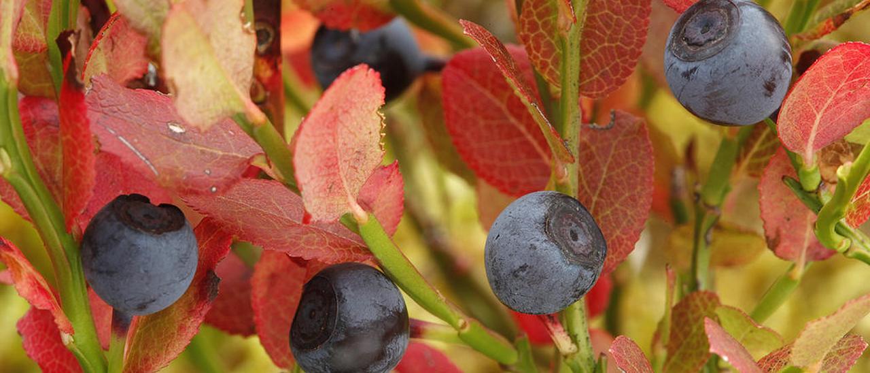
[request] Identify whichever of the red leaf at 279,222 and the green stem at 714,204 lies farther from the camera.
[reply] the green stem
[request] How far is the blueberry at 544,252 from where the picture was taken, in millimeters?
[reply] 83 millimeters
